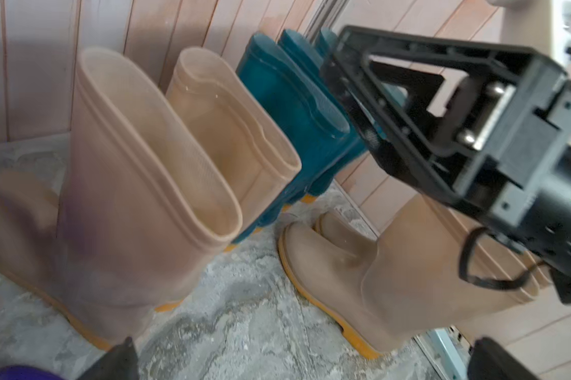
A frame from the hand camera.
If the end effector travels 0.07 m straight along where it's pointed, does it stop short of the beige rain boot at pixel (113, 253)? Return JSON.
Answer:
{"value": true}
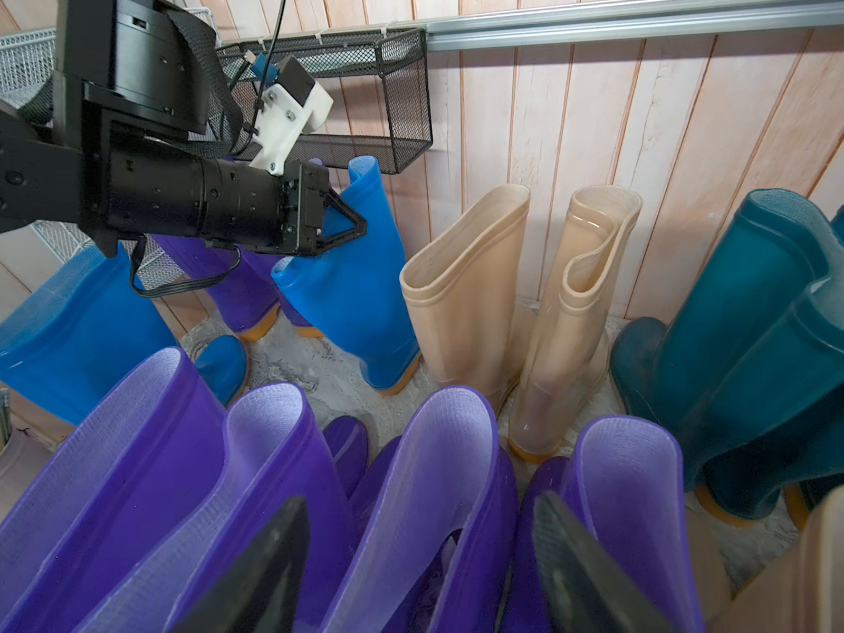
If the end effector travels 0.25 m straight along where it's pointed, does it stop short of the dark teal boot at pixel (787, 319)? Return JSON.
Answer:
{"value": false}
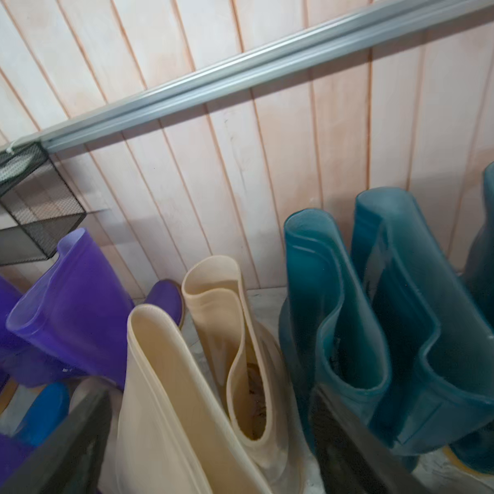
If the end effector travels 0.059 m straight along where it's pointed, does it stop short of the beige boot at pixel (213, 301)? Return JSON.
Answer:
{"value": true}
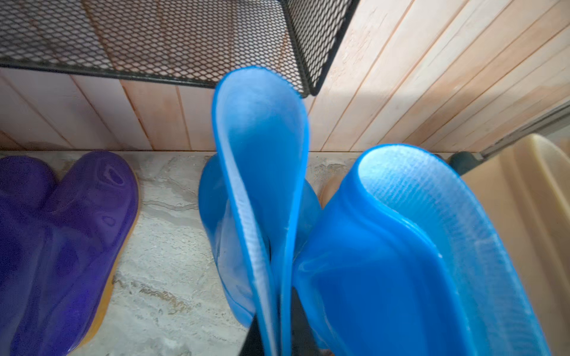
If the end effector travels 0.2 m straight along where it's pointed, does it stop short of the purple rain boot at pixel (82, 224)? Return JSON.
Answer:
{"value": false}
